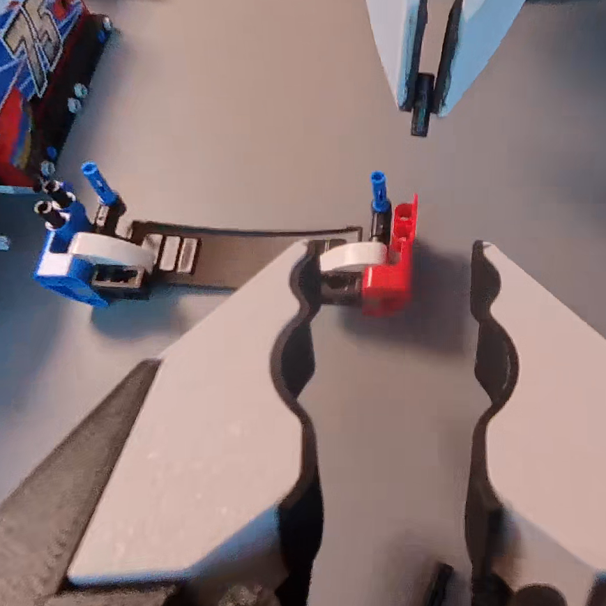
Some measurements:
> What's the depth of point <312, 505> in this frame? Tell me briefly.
Maybe 7.5 cm.
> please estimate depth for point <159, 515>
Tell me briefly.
The depth is 7.3 cm.
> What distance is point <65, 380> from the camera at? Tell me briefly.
20.2 cm or so.
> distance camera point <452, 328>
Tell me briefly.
Maybe 18.7 cm.
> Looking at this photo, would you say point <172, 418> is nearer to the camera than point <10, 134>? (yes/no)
Yes.
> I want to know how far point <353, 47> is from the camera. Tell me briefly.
Around 25.0 cm.
